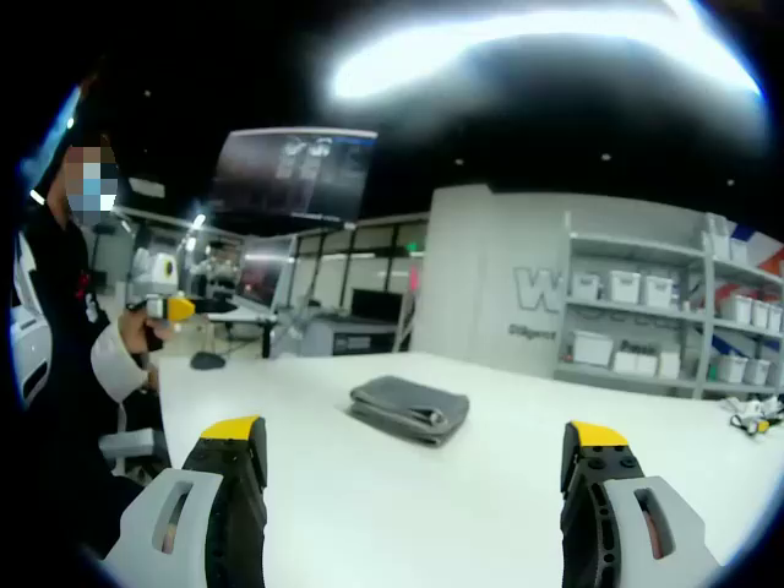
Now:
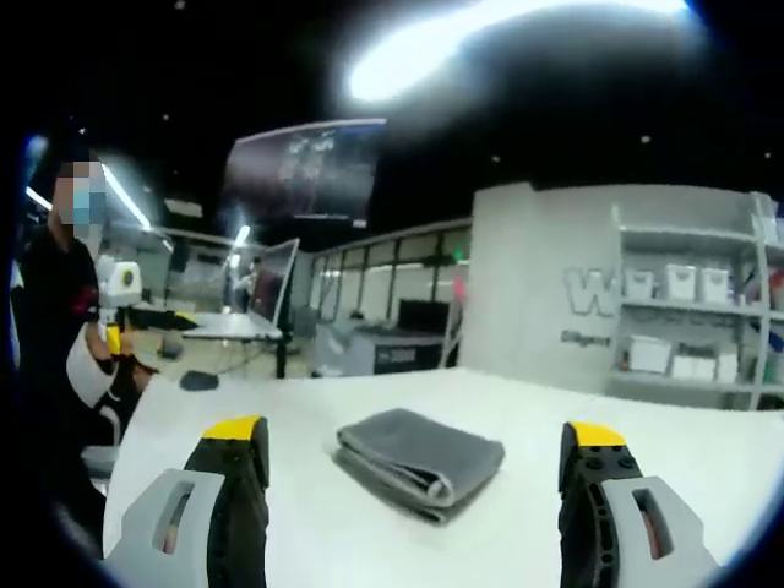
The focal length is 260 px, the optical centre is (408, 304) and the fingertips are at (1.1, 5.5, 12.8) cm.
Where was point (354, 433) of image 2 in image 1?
[365, 391]
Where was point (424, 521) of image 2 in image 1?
[422, 446]
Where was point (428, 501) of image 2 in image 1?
[427, 430]
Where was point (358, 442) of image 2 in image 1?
[370, 397]
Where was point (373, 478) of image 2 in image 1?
[384, 420]
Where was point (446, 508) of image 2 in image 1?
[439, 434]
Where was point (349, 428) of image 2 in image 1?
[359, 388]
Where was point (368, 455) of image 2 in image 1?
[379, 404]
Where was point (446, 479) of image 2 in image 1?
[440, 412]
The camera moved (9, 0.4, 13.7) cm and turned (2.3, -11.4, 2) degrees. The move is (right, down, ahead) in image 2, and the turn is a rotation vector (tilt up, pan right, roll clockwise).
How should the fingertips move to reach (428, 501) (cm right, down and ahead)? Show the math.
Same point in image 1: (427, 430)
Lens distortion: large, but it mostly cancels out here
Without the rotation = (427, 430) rotated by (-2.3, 11.4, -2) degrees = (486, 447)
Parallax in x = 486 - 428 = 58 px
Pixels from centre = 486 - 408 = 78 px
Depth = (focal length × move right - pixels from centre × move ahead) / parallax = (260 × 9 - 78 × 13.7) / 58 = (2340 - 1068.6) / 58 = 1271.4 / 58 = 21.9 cm
Right of the camera ≈ 2.1 cm
Down from the camera ≈ 21.0 cm
From the fingertips = (right, down, depth) - fingertips = (2.1, 21.0, 21.9) - (1.1, 5.5, 12.8) = (1.0, 15.5, 9.1) cm
Between the fingers? no
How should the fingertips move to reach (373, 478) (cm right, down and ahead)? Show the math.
Same point in image 1: (384, 420)
Lens distortion: too large to triangulate
Estimated depth ≈ 26.3 cm
Right of the camera ≈ -4.3 cm
Down from the camera ≈ 21.1 cm
From the fingertips = (right, down, depth) - fingertips = (-4.3, 21.1, 26.3) - (1.1, 5.5, 12.8) = (-5.4, 15.6, 13.5) cm
Between the fingers? no
